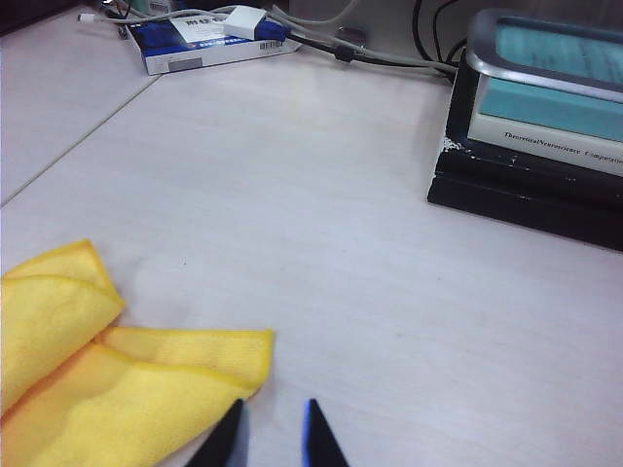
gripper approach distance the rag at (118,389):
9 centimeters
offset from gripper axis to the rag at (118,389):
Left: 10 centimeters and down: 11 centimeters
